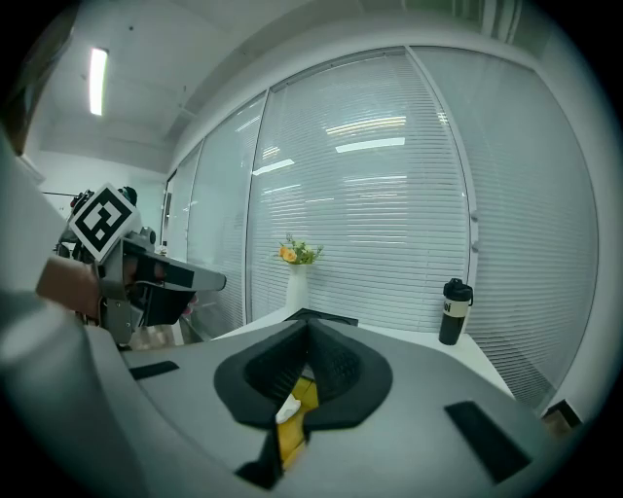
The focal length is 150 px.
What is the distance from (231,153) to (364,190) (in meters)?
1.157

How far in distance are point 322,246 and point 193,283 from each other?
53.7 cm

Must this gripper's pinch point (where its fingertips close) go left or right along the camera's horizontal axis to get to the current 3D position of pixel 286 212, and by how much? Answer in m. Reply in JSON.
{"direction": "left", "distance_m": 0.122}

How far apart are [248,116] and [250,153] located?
1.597 feet

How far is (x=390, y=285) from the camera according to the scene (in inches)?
19.97

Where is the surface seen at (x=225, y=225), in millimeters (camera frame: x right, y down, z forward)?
(-642, -157, 996)

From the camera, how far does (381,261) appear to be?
52.8 centimetres

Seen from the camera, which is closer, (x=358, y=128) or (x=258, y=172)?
(x=358, y=128)

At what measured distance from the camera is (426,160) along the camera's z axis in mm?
443

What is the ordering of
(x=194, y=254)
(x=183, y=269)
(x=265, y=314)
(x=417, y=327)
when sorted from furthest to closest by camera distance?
(x=194, y=254)
(x=265, y=314)
(x=417, y=327)
(x=183, y=269)

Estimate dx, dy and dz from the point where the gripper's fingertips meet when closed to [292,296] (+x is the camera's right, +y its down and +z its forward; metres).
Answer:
(-0.067, 0.138, 0.435)

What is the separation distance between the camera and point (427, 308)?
43.6 centimetres

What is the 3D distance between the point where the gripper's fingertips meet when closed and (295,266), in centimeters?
44.1

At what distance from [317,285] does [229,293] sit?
0.732 metres

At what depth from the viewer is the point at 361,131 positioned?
0.562 metres

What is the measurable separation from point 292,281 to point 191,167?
2.182 metres

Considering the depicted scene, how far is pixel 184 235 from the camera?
56.35 inches

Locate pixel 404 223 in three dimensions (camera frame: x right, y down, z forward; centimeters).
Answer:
(34.4, -8.6, 49.2)

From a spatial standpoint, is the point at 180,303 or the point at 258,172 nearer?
the point at 180,303

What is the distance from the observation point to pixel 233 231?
945 mm

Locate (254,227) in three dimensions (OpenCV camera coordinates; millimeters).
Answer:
(-345, -115, 848)

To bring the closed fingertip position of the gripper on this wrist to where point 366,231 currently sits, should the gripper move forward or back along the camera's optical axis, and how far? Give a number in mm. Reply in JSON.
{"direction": "forward", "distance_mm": 451}

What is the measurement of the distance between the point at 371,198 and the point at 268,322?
2.073 feet

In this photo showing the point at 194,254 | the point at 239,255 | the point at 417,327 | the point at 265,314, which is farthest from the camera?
the point at 194,254

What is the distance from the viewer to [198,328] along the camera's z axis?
1.324 m

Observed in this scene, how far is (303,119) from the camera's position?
71.4cm

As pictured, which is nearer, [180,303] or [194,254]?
[180,303]
